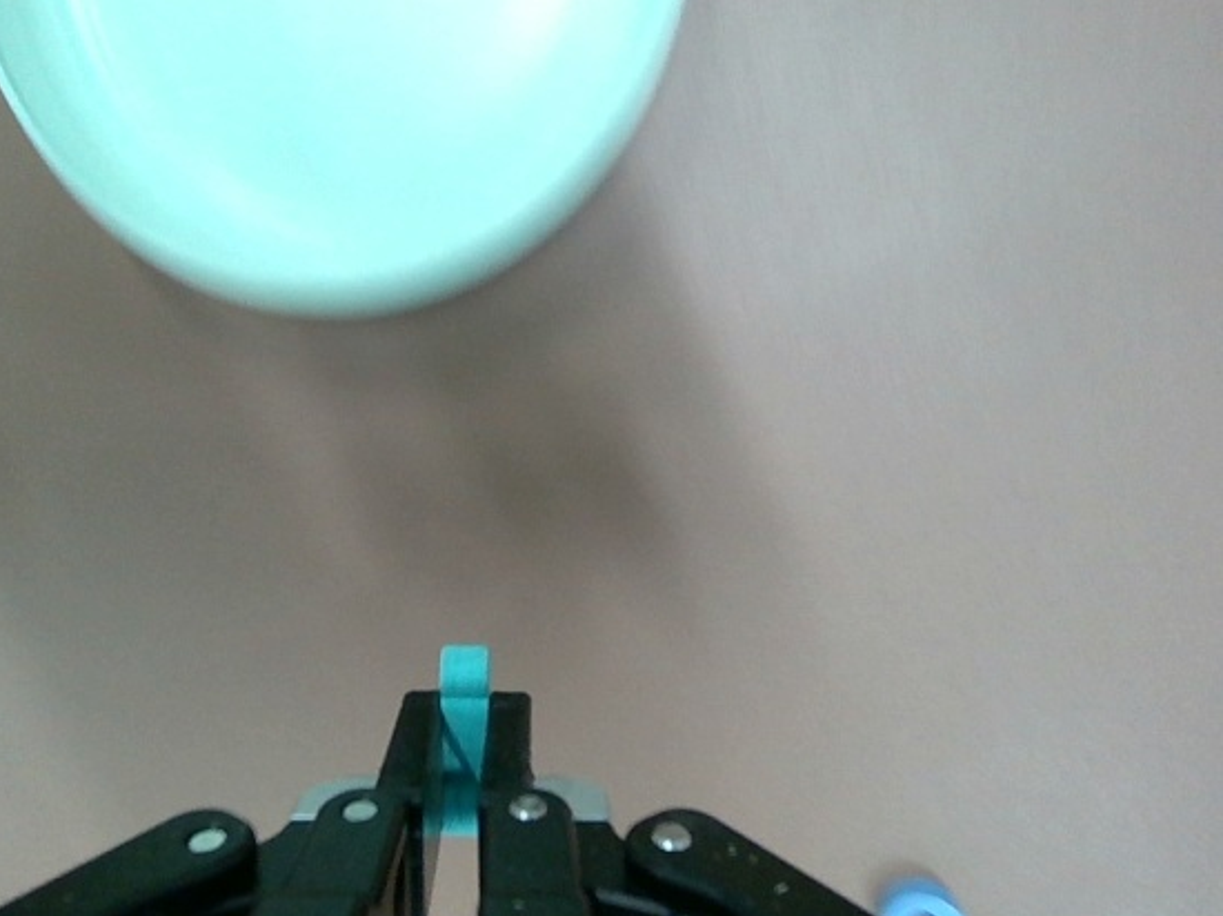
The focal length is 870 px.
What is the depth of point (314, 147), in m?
0.25
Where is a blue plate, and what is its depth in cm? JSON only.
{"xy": [330, 90], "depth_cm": 24.4}
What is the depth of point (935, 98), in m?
0.23
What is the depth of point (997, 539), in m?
0.25
